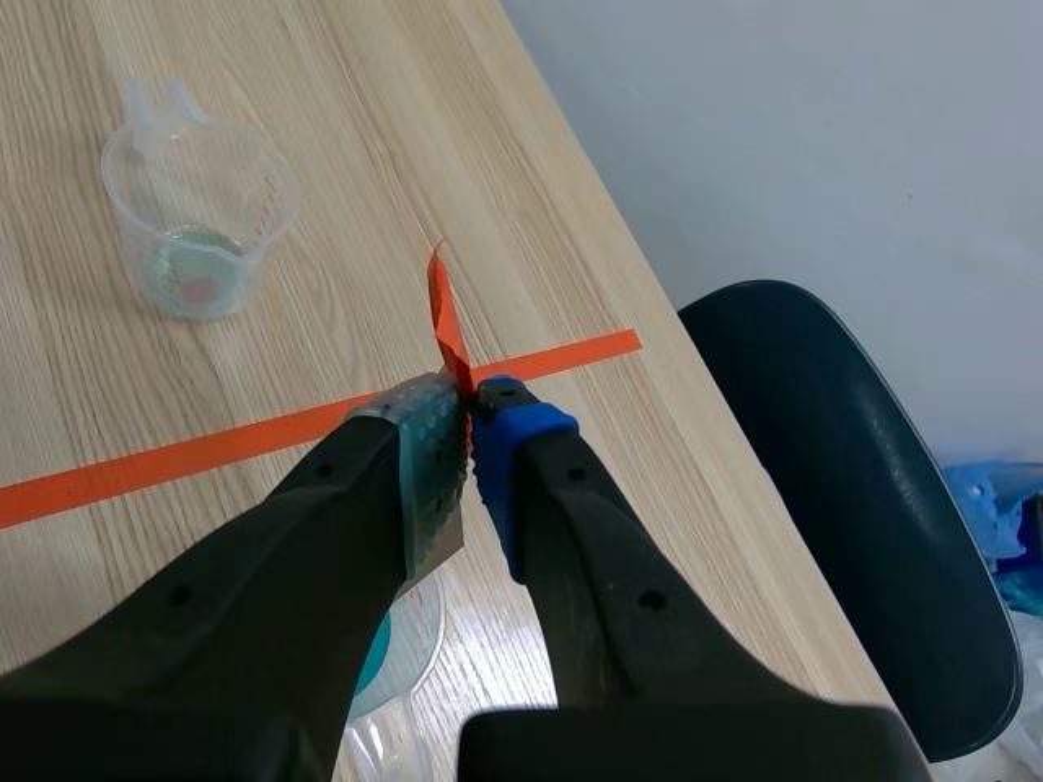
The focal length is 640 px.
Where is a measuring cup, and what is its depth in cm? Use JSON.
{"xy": [204, 196], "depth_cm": 41.9}
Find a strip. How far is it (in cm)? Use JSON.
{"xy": [26, 500], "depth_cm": 30.7}
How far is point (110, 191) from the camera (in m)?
0.304
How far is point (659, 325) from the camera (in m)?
0.575
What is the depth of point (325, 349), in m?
0.415
